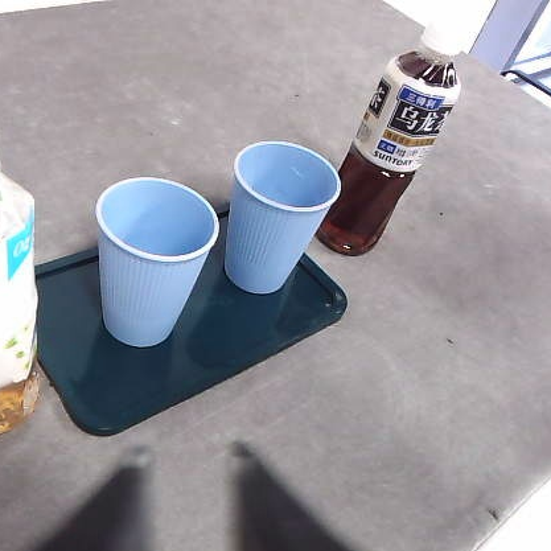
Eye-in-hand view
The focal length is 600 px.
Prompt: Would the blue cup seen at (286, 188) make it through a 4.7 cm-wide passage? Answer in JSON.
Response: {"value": false}

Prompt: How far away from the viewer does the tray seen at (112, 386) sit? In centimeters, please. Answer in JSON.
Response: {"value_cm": 43.6}

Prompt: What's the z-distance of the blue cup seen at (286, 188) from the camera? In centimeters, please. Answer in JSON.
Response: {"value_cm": 50.1}

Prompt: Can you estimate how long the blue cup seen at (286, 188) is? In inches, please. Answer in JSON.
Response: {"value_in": 4.8}

